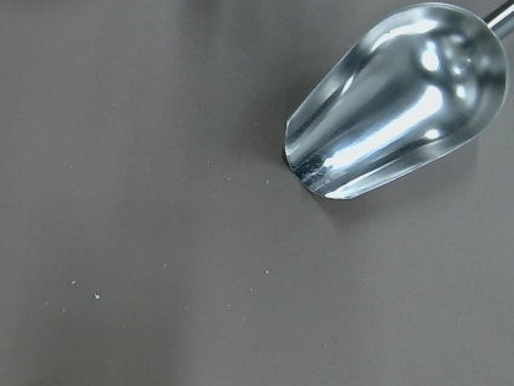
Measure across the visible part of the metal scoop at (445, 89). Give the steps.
Actual span ≈ 9.4 cm
Edges: (405, 8), (470, 138)
Span in the image = √((470 - 405)² + (138 - 8)²) = 145 px
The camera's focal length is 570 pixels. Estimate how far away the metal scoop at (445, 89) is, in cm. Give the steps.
Depth = focal length · actual span / span in the image = 570 · 9.4 / 145 = 37.0 cm
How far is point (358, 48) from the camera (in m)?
0.379
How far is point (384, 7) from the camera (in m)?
0.414
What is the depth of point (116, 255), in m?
0.397
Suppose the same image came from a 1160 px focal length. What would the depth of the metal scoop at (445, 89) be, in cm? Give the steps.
Depth = focal length · actual span / span in the image = 1160 · 9.4 / 145 = 75.2 cm
